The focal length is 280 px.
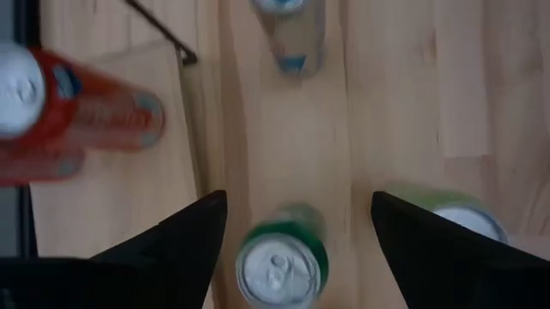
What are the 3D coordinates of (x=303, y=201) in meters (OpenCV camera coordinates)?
(0.029, 0.047, 0.297)

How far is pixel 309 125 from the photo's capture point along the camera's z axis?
0.299m

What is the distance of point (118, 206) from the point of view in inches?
11.11

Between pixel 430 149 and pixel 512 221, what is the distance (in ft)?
0.324

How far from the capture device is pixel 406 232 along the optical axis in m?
0.083

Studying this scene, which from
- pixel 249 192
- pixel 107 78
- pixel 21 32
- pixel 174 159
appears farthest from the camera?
pixel 21 32

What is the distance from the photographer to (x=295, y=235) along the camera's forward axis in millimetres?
180

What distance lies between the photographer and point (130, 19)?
1.114 ft

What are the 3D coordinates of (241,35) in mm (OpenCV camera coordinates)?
(-41, -138, 316)

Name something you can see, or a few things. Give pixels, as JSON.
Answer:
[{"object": "pale green can", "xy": [455, 220]}]

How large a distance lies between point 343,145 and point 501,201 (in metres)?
0.158

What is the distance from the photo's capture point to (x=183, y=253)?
68 millimetres

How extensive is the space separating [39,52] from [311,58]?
0.194 meters

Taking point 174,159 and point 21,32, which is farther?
point 21,32

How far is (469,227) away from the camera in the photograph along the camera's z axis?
16.0 centimetres

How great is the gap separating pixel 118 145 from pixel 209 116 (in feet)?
0.353

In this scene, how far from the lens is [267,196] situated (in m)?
0.304
